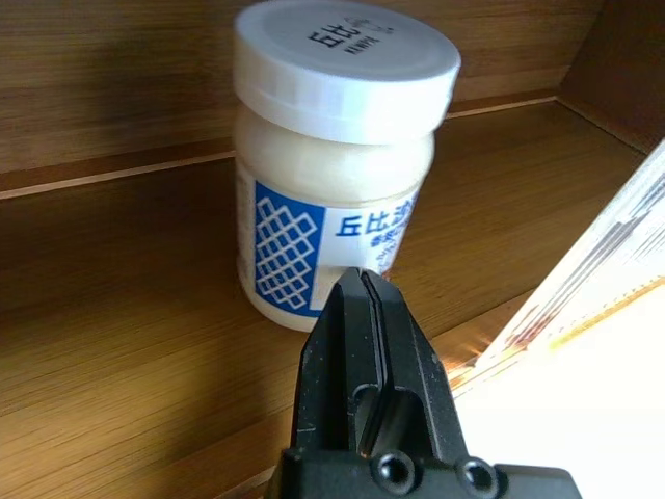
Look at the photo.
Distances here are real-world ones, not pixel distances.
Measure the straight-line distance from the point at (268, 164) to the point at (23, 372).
~116 millimetres
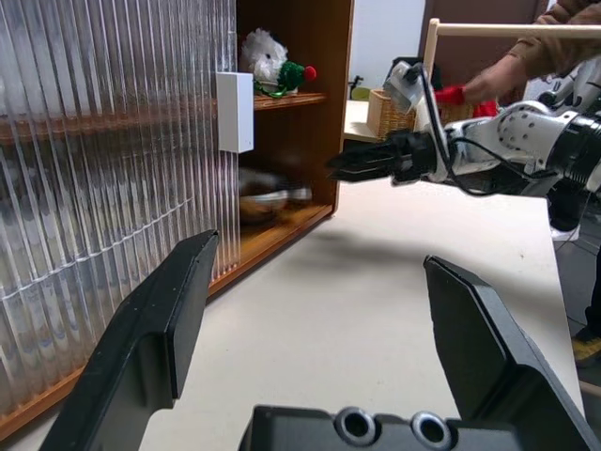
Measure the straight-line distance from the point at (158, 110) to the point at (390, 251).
~293 millimetres
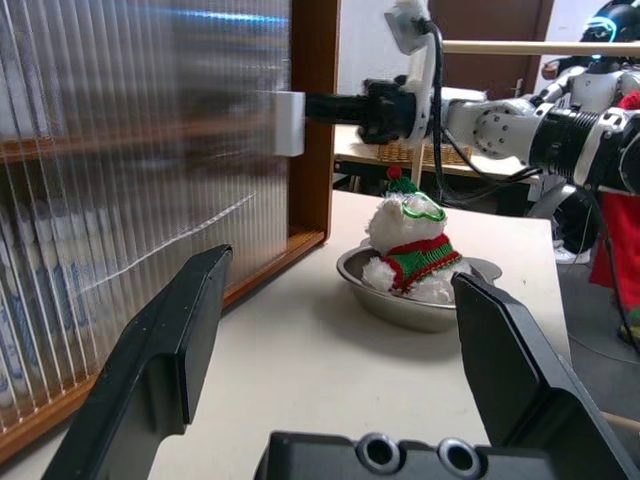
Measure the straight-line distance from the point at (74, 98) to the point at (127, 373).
~198 millimetres
